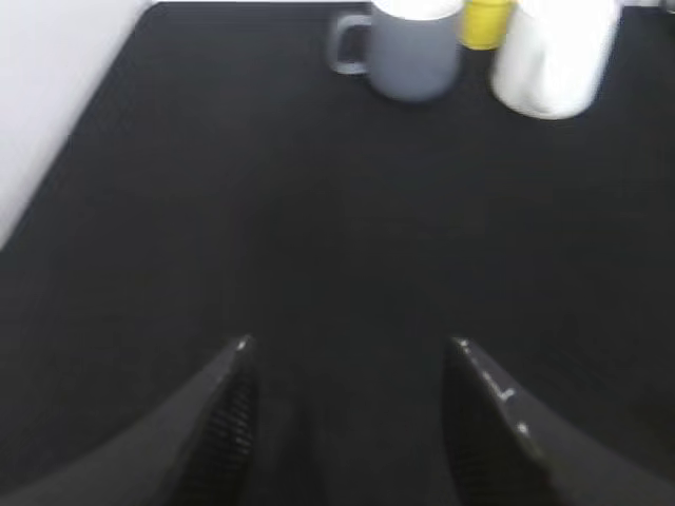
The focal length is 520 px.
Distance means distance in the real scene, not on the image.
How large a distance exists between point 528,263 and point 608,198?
3.86 inches

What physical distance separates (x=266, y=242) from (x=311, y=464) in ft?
0.512

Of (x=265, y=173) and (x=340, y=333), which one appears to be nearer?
(x=340, y=333)

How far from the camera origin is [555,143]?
44.6cm

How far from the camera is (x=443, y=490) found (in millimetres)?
264

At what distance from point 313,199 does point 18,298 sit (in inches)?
8.28

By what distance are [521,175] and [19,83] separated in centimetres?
41.7

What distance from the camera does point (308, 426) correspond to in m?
0.286

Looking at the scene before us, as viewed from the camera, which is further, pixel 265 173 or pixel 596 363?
pixel 265 173

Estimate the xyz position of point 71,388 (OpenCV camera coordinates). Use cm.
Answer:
(-15.3, 8.8, 30.0)

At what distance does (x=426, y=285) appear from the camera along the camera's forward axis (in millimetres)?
348

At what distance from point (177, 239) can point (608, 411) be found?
0.964 feet

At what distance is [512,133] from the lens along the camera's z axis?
1.495ft

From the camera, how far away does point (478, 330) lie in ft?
1.067

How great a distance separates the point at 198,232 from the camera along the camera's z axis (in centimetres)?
37.9

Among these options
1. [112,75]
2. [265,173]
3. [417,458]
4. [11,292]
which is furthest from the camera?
[112,75]

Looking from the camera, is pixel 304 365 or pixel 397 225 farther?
pixel 397 225

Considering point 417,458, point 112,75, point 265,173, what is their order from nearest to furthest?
point 417,458 → point 265,173 → point 112,75

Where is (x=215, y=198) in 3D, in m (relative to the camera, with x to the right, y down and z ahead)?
(-0.095, -0.029, 0.402)

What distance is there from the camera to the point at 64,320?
33.0 cm

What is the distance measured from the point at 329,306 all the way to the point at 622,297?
192mm

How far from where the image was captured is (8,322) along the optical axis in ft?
1.080

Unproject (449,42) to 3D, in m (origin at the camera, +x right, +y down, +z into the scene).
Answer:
(0.098, -0.170, 0.458)
